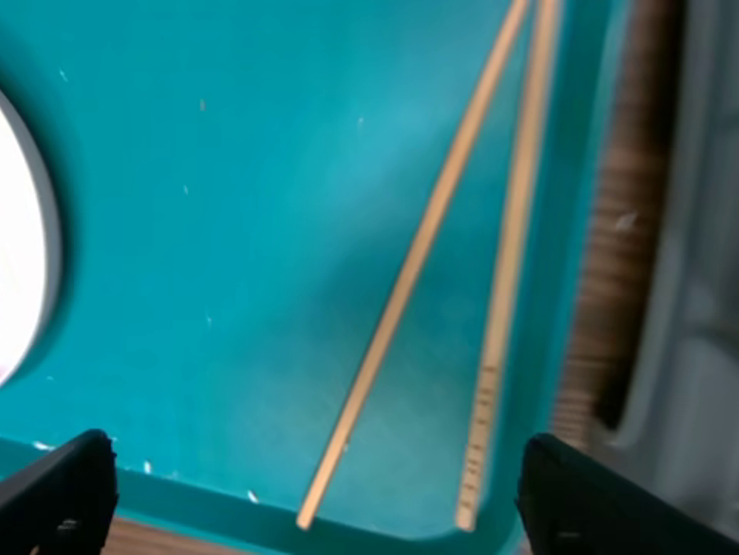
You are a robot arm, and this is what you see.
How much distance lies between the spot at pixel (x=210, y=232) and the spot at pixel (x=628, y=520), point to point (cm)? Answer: 18.0 cm
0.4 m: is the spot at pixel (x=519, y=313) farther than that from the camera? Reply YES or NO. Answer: NO
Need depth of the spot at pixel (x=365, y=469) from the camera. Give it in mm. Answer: 220 mm
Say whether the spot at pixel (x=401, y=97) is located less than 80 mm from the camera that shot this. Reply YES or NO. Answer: NO
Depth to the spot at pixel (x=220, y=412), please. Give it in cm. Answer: 22.6 cm
